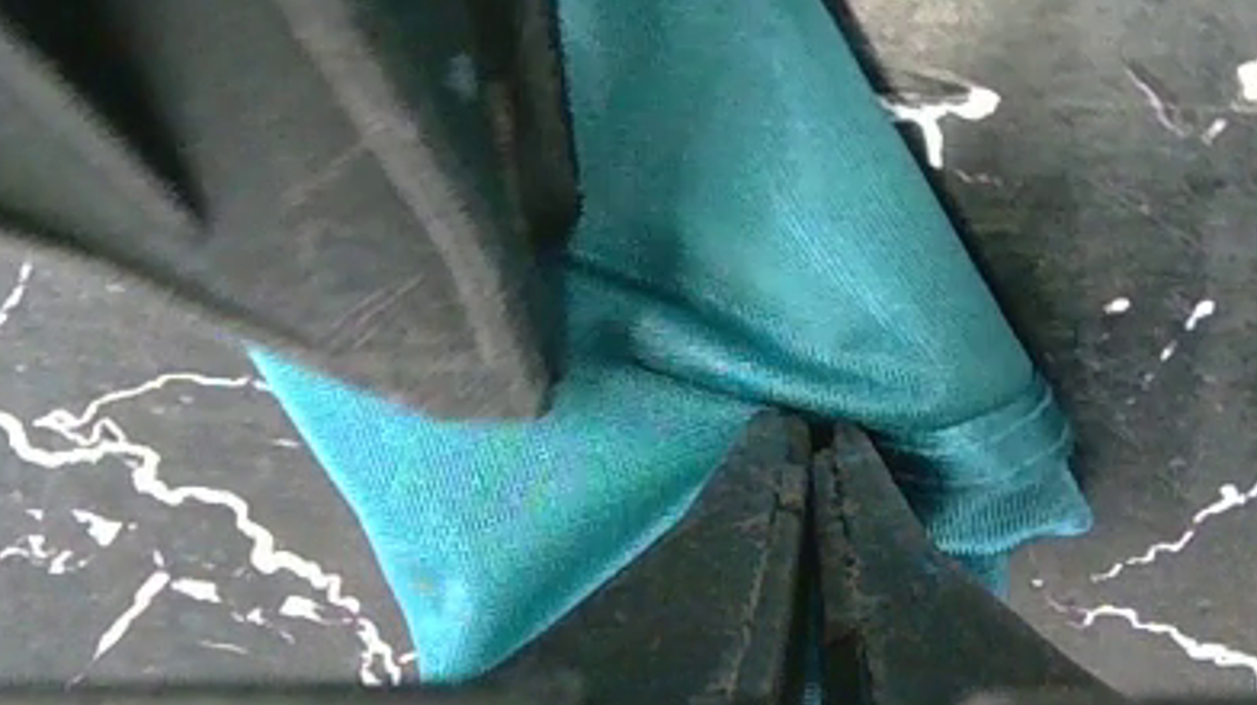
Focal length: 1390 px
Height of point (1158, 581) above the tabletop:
0.0 inches
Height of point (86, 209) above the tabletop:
2.3 inches
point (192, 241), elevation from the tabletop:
2.1 inches
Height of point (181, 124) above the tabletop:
2.4 inches
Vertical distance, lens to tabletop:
5.7 inches
